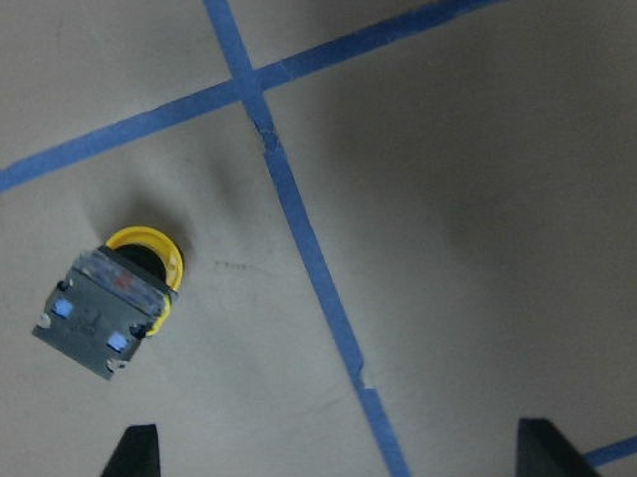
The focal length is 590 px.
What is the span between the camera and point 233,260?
27.9cm

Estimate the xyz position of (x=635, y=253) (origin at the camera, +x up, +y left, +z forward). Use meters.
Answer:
(-0.007, -0.151, 0.288)

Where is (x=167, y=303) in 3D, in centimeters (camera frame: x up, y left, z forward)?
(-2.6, 6.0, 23.2)

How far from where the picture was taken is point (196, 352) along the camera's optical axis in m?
0.288

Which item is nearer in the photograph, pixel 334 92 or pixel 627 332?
pixel 334 92

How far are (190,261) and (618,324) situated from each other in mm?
211

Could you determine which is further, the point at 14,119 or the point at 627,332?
the point at 627,332

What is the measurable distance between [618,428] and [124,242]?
0.263 metres

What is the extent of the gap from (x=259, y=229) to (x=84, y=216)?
83mm

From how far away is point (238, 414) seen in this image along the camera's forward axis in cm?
29.7

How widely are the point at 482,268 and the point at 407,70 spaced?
0.328 ft

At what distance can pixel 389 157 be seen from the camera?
0.271 metres

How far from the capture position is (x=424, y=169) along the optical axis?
0.273 metres

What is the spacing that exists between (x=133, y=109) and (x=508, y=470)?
0.852ft

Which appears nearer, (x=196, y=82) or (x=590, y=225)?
(x=196, y=82)

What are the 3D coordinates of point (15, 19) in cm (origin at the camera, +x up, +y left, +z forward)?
(9.7, 13.4, 25.0)

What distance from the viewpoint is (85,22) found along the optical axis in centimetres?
25.1

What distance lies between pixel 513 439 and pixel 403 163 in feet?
0.505

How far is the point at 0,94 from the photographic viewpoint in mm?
256

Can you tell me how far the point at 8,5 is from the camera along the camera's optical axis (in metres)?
0.248

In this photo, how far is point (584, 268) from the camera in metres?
0.289
